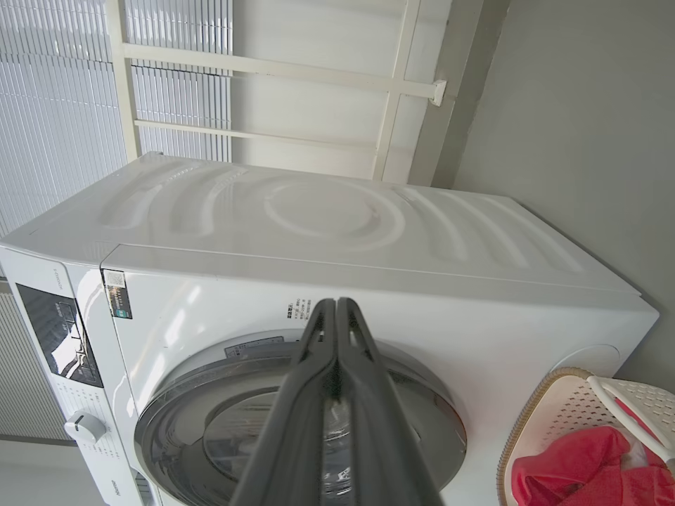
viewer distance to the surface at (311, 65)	43.5 inches
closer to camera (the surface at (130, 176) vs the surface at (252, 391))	the surface at (252, 391)
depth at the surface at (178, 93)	43.8 inches
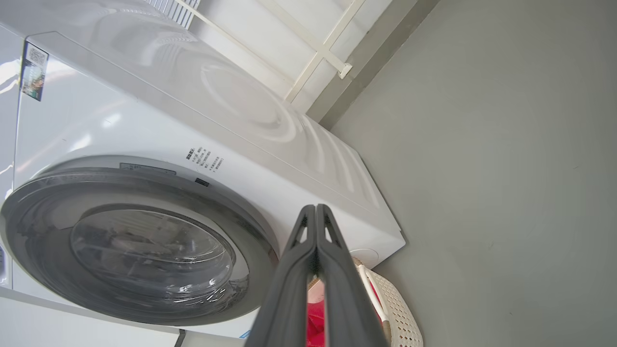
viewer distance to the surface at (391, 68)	38.8 inches
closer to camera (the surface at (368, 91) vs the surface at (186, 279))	the surface at (186, 279)
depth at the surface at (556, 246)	12.8 inches
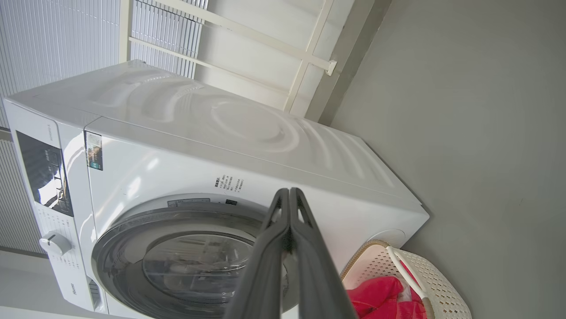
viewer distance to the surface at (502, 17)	16.8 inches
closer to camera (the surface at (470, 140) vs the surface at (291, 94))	the surface at (470, 140)
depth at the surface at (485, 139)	16.5 inches
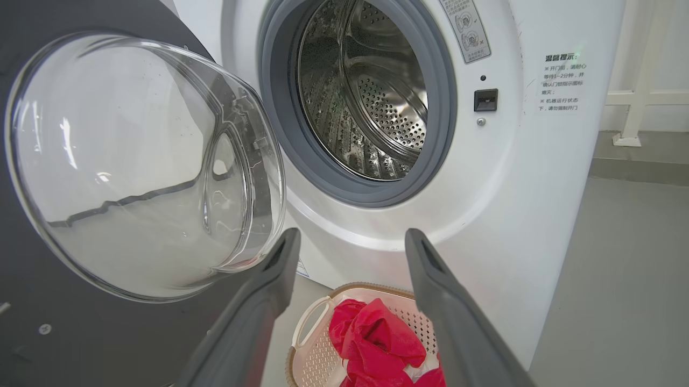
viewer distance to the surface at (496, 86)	10.2 inches
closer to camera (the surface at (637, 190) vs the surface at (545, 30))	the surface at (545, 30)
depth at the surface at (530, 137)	9.8 inches
